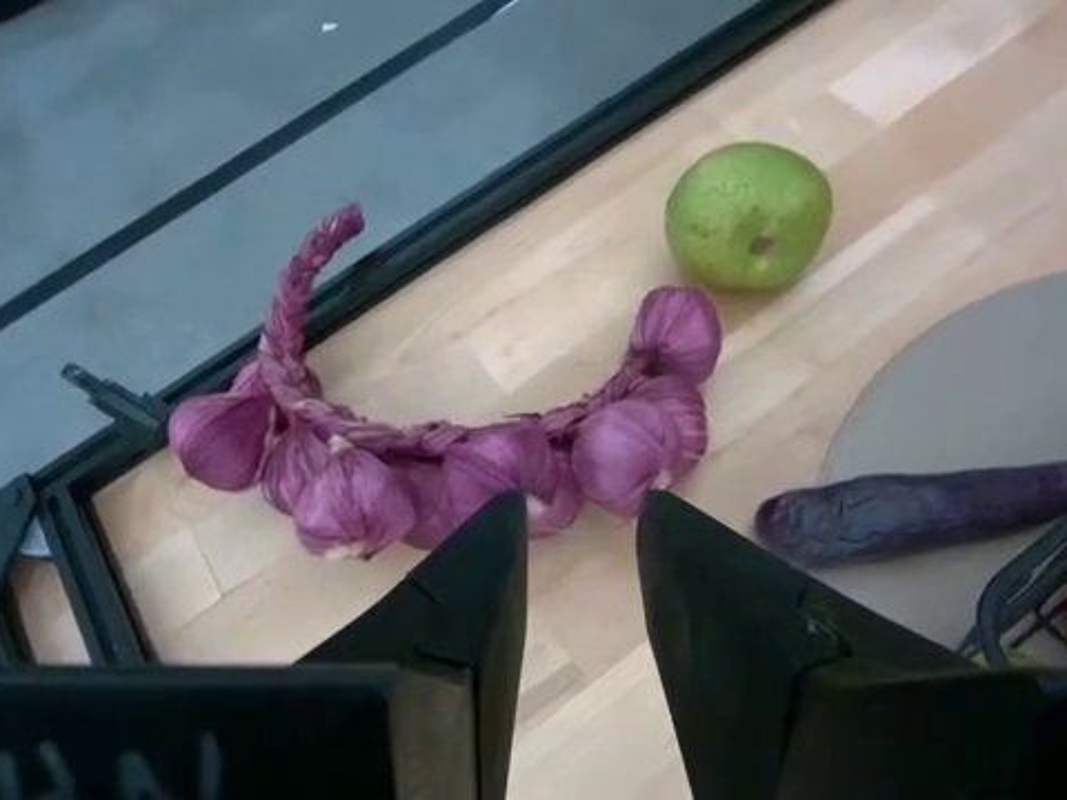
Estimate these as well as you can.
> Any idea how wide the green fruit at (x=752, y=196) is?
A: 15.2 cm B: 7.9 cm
B
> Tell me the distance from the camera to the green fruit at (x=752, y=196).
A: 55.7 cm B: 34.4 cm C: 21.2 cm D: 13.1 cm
B
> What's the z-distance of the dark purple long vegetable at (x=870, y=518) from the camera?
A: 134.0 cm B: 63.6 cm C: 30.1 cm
C
